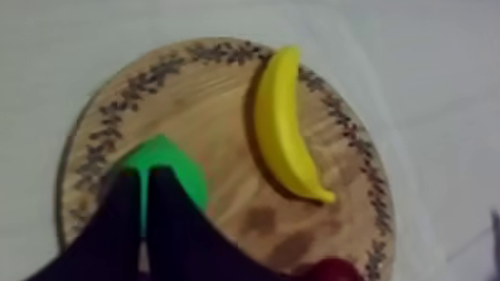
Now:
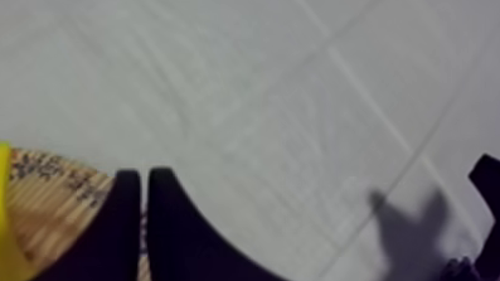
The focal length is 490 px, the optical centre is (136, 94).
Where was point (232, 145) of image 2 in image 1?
[419, 133]
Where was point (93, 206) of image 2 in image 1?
[338, 123]
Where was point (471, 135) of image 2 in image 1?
out of view
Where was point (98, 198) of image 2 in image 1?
[342, 120]
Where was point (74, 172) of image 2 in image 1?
[331, 95]
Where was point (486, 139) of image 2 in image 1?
out of view
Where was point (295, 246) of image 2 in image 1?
[446, 222]
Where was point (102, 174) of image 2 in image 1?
[347, 105]
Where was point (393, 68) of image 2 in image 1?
out of view
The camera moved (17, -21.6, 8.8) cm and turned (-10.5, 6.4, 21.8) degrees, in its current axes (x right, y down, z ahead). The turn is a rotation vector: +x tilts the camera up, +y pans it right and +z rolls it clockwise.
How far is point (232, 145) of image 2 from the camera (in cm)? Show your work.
In image 1: (419, 133)
Lens distortion: too large to triangulate
Estimated depth ≈ 45.4 cm
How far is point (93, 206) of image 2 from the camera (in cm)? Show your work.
In image 1: (338, 123)
Lens distortion: too large to triangulate
Estimated depth ≈ 39.6 cm
